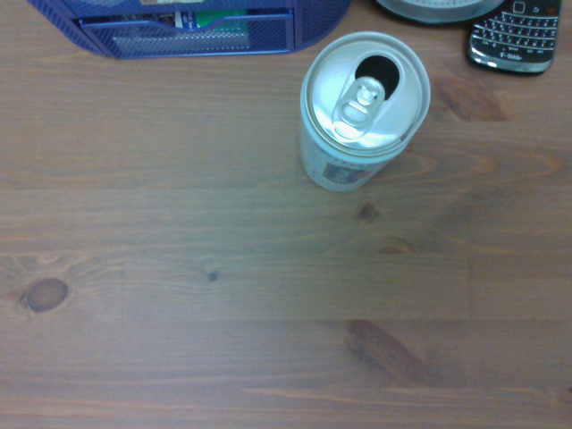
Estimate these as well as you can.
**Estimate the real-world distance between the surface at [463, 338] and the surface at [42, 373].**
about 29.4 centimetres

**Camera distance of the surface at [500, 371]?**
about 37.4 centimetres

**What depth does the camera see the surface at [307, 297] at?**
about 38.4 centimetres

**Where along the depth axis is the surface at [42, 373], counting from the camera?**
about 38.3 centimetres

